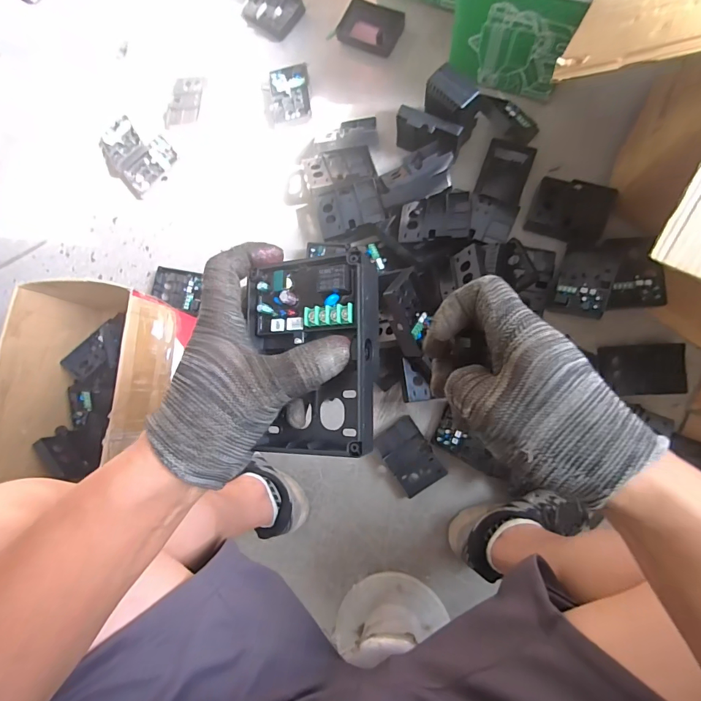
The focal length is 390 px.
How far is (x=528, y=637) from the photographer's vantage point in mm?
355

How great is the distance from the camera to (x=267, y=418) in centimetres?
23.3

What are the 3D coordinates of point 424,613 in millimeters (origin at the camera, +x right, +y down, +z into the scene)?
(126, 448, 663)

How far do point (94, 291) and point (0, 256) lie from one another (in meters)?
0.295

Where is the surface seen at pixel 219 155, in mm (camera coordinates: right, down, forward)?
(-275, -407, 813)

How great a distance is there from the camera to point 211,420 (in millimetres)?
218

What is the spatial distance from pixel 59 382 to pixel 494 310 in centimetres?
83.7

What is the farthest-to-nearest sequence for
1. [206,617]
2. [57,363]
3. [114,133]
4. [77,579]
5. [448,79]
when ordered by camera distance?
[114,133] → [57,363] → [448,79] → [206,617] → [77,579]

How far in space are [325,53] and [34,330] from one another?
0.780m

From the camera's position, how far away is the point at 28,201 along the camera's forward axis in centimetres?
87.2

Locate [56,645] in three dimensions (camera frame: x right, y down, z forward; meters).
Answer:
(-0.164, 0.165, 0.218)

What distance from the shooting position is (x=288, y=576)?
0.721 m

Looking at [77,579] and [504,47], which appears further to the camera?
[504,47]

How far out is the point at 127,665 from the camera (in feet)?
0.965

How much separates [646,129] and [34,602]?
2.909 ft

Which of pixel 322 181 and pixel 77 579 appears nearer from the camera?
pixel 77 579

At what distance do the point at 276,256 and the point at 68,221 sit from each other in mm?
853

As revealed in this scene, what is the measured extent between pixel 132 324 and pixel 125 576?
1.557ft

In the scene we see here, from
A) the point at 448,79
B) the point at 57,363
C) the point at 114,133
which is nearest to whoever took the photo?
the point at 448,79

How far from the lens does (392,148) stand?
2.587 ft

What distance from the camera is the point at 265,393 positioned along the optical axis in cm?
22.5

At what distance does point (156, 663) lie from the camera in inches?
12.07

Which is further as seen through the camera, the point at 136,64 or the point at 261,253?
the point at 136,64
